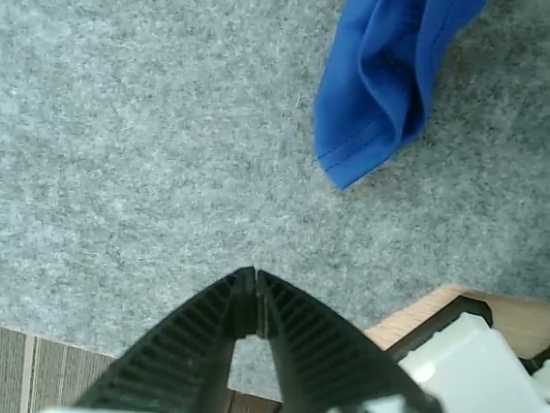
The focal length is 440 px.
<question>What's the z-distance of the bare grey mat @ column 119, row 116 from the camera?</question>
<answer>About 7.4 inches.</answer>
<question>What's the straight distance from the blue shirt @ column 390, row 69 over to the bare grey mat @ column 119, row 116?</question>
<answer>About 4.4 inches.</answer>
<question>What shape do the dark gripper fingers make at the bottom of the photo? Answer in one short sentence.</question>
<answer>They form a pointed shape, narrowing to a tip where they meet.</answer>
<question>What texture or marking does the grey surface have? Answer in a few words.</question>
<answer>Speckled, felt-like texture</answer>
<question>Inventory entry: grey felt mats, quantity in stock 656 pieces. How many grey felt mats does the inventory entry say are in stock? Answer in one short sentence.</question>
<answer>The entry lists 656 pieces in stock.</answer>
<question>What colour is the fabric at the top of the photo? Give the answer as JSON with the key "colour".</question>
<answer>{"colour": "blue"}</answer>
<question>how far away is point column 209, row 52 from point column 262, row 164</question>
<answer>About 2.0 inches.</answer>
